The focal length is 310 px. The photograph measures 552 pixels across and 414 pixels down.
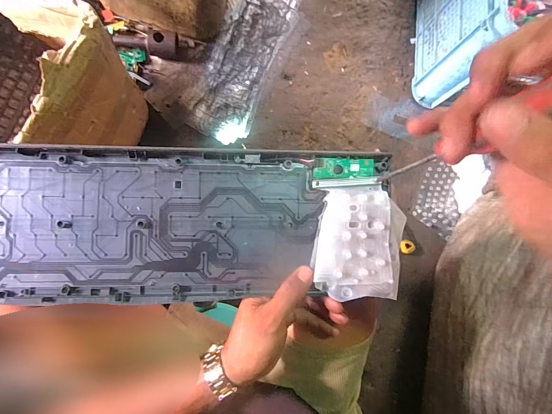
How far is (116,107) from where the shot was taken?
53.7 cm

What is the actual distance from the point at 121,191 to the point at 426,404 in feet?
2.402

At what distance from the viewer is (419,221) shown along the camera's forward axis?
2.797 ft

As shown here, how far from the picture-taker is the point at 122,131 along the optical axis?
598 millimetres

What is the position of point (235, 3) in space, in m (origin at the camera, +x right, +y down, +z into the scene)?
(-0.107, -0.536, 0.822)

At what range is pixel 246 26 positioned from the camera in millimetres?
827

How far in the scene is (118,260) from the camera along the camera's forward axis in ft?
0.986

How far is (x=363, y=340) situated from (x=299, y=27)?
0.806m

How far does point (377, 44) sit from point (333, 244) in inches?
30.37

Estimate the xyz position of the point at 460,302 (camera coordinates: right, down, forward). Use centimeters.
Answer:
(36.3, 19.0, 63.9)

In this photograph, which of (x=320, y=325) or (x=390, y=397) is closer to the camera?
(x=320, y=325)

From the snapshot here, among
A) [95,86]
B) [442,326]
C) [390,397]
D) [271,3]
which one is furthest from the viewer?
[271,3]

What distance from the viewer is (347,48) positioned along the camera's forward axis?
0.877 metres

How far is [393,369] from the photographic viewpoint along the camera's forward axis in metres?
0.784

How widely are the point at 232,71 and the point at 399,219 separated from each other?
0.645 metres

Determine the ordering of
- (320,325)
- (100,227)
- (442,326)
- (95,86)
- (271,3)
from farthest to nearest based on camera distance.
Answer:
(271,3) > (442,326) > (95,86) > (320,325) > (100,227)

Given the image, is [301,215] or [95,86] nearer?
[301,215]

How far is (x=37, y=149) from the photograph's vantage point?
0.959 ft

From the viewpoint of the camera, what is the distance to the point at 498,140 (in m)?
0.150

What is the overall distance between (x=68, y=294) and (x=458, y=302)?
0.670m

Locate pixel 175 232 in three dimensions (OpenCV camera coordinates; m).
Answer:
(-0.102, 0.026, 0.310)

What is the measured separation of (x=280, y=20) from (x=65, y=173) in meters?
0.753

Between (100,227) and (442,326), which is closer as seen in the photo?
(100,227)
